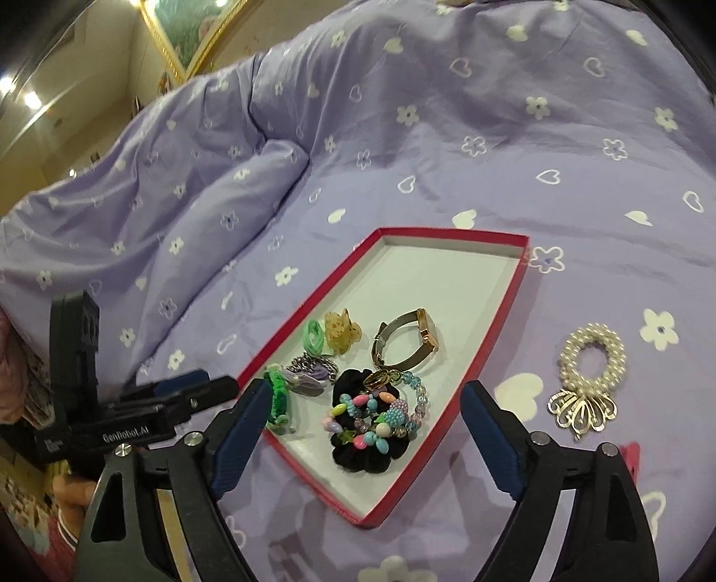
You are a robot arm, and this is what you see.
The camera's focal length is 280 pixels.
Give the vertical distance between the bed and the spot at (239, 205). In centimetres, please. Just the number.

10.3

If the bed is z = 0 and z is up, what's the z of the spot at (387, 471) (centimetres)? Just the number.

0.0

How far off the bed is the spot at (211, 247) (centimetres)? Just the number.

6.9

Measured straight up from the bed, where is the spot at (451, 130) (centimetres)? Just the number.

9.3

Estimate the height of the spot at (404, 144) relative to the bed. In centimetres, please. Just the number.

8.5

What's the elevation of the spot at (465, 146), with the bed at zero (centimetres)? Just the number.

6.4

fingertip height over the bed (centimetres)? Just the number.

8.1

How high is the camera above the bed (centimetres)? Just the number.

18.8

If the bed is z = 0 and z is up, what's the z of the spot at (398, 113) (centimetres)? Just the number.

14.4

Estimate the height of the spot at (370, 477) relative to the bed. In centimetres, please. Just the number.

0.0

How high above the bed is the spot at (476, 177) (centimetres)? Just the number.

2.8

